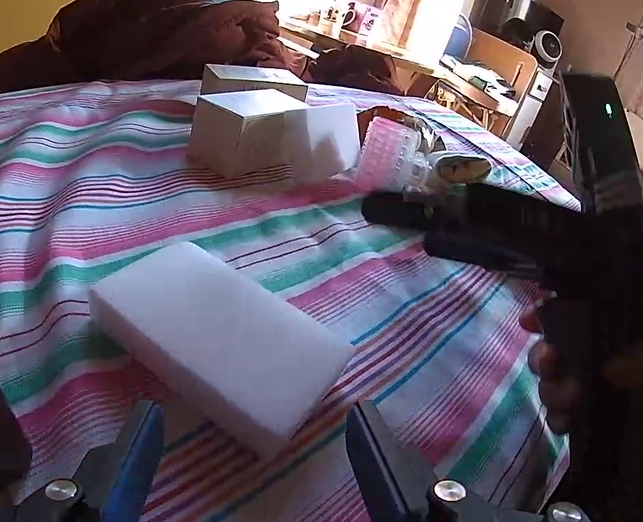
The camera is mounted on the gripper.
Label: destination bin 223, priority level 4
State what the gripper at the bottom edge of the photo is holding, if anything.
The gripper's jaws are open and holding nothing.
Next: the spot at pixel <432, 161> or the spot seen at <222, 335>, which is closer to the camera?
the spot seen at <222, 335>
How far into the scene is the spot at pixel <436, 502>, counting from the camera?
7.2cm
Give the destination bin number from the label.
Bin 223
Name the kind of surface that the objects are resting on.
A striped, multicoloured cloth
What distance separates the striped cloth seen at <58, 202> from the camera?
21.2cm
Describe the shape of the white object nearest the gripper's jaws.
It is a rectangular block with flat faces.
